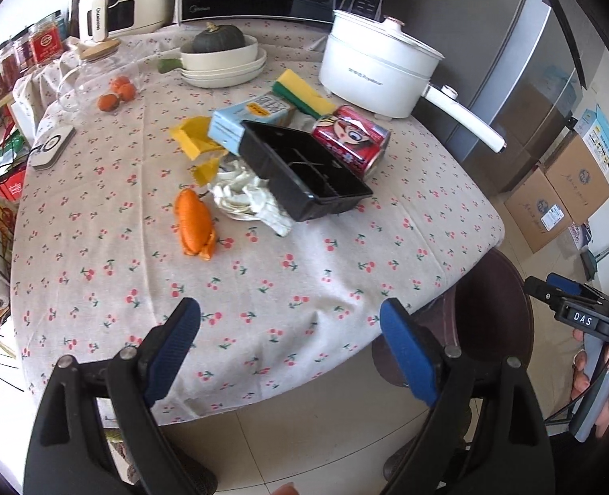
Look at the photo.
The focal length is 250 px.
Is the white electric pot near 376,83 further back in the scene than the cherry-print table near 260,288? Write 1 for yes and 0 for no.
1

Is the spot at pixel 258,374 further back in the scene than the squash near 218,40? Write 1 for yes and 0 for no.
0

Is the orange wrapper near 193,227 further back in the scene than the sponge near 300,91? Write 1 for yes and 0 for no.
0

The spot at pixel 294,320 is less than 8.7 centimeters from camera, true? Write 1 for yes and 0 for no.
0

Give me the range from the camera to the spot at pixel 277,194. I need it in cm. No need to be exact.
Roughly 20 centimeters

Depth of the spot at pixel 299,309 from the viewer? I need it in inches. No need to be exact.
Roughly 8 inches

